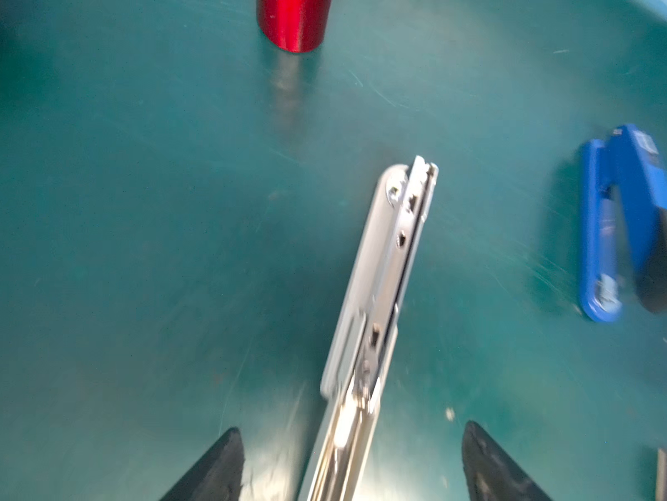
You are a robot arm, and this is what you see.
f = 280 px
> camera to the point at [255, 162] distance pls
0.184 m
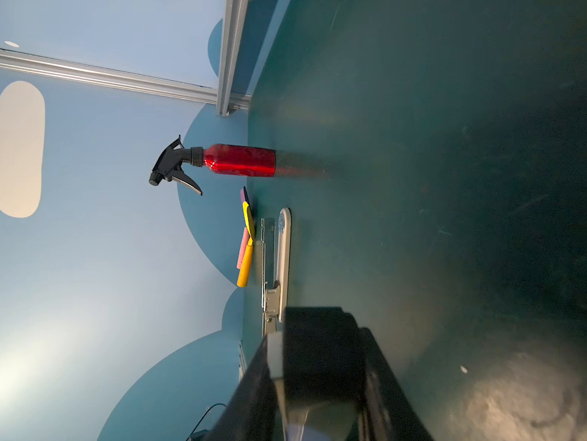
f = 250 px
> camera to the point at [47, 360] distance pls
0.700 m
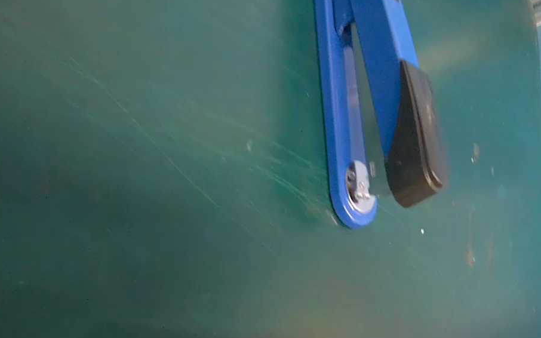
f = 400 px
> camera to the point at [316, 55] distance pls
0.244 m
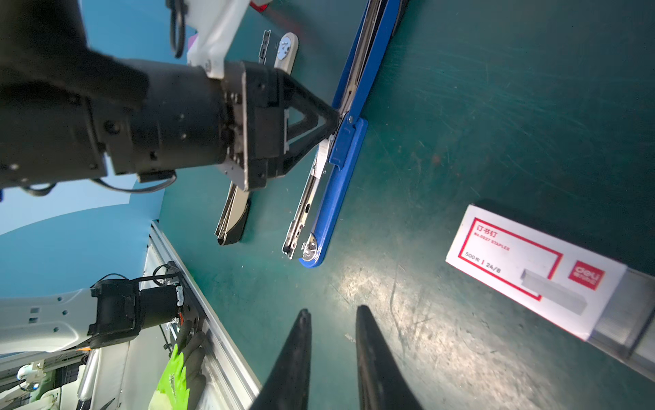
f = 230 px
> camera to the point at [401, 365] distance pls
0.177 m
